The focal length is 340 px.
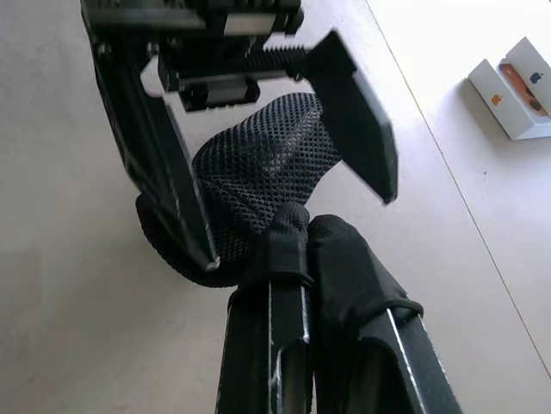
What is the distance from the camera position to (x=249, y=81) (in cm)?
14.9

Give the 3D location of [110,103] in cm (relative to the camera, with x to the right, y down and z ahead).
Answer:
(-5.2, -3.3, 11.1)

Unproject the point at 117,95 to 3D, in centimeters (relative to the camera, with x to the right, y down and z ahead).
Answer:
(-4.9, -3.5, 10.9)

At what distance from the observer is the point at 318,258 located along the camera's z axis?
2.72 inches

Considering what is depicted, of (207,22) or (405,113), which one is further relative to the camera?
(405,113)

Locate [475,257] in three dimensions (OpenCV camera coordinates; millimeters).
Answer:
(160, 40, 262)

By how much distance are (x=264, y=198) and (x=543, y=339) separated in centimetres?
24.4

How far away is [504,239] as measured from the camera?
281 millimetres

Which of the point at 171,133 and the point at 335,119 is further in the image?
the point at 335,119

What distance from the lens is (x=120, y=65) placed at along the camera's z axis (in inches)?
4.36

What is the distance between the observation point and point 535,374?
232 mm

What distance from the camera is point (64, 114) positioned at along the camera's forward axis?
0.682ft

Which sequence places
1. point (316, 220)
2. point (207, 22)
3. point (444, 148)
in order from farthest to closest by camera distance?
point (444, 148) → point (207, 22) → point (316, 220)

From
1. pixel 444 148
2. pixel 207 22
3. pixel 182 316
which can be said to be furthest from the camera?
pixel 444 148

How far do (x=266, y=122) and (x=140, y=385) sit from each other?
0.470ft

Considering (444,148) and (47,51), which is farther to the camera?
(444,148)

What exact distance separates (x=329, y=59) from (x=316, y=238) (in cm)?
9.9

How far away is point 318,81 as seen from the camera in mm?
154

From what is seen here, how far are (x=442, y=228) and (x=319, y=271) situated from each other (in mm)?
235

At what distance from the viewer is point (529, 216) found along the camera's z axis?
0.304m

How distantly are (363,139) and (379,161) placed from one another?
1.2cm

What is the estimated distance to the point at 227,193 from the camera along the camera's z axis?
15.8 centimetres

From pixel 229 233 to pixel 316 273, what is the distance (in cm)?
9.3
